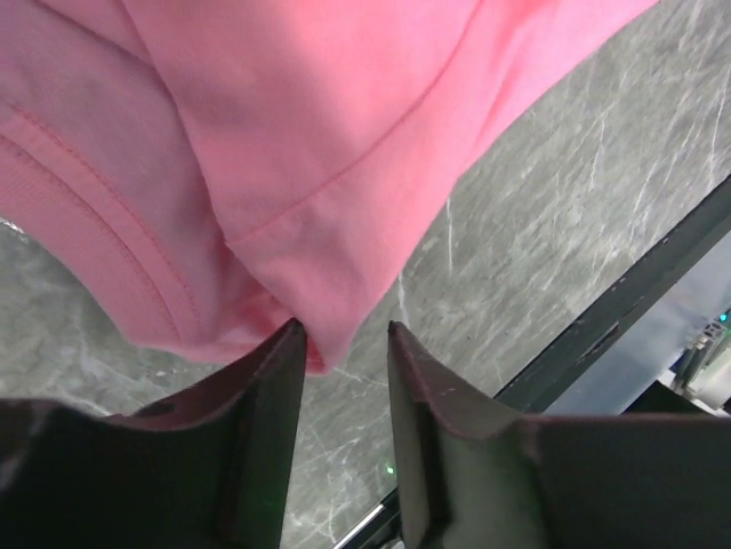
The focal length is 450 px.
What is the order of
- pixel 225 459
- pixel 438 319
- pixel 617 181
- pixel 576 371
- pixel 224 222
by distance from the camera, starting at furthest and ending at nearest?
1. pixel 576 371
2. pixel 617 181
3. pixel 438 319
4. pixel 224 222
5. pixel 225 459

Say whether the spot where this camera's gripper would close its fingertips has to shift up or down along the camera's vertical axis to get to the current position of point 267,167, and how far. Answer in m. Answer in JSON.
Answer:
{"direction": "up", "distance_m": 0.047}

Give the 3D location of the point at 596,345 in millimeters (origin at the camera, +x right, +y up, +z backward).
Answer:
(222, -65, -423)

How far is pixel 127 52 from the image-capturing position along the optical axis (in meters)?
0.098

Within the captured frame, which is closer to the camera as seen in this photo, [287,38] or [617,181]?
[287,38]

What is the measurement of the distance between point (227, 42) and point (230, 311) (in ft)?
0.263

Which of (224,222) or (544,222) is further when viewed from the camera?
(544,222)

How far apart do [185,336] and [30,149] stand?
66 mm

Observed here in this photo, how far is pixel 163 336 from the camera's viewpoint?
0.139 metres

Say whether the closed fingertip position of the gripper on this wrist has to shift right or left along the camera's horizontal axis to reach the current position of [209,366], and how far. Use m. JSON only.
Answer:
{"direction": "left", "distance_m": 0.052}

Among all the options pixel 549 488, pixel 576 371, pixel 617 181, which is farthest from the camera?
pixel 576 371

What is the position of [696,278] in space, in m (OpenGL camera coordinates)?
(0.385, -0.001, -0.513)

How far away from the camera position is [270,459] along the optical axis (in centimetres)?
9.6

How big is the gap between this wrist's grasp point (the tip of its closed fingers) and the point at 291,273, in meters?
0.028

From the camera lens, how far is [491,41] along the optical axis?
0.445 feet

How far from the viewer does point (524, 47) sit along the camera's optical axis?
5.69 inches

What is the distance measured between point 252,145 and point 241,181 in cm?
1.0

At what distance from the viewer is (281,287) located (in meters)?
0.138

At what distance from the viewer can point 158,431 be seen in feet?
0.149

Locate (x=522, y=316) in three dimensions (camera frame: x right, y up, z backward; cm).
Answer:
(10.9, -2.7, -30.6)

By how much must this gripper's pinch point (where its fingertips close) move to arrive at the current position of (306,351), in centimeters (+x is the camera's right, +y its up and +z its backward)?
(-1.3, -0.7, 0.2)

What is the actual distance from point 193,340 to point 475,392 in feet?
0.310

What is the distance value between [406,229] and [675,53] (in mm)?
190

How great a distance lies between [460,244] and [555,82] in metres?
0.079

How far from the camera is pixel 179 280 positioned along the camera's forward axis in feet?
0.435

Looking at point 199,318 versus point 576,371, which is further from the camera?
point 576,371

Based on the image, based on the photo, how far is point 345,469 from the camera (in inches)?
11.41
